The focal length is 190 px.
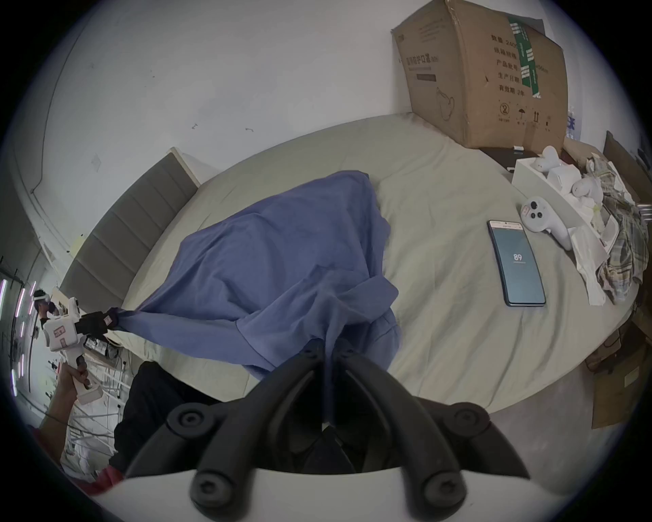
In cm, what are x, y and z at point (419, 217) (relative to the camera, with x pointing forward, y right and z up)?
(30.6, 16.3, 7.7)

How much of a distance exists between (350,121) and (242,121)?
621 millimetres

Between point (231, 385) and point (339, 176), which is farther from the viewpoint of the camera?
point (339, 176)

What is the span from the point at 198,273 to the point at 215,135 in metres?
1.064

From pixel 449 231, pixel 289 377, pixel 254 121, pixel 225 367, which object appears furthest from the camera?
pixel 254 121

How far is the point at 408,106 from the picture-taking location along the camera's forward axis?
76.0cm

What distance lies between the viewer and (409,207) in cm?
32.7

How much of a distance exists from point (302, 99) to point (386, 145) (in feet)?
2.101

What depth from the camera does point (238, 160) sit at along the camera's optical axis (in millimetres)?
1073

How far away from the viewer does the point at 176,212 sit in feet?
3.167

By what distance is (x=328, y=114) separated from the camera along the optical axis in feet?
2.795

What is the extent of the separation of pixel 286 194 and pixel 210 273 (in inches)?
9.75

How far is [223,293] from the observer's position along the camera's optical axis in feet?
1.017

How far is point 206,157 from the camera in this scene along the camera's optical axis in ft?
3.388

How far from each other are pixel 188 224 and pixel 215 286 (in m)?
0.552

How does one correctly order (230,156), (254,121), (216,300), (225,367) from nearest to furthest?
(225,367), (216,300), (254,121), (230,156)

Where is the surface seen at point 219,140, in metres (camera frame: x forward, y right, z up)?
(0.948, -0.676, 0.770)

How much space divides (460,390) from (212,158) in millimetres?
1536

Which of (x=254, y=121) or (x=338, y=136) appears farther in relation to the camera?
(x=254, y=121)

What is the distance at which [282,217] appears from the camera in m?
0.386

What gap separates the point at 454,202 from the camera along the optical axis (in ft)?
0.990

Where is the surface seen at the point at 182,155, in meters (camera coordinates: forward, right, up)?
(0.991, -1.026, 0.757)
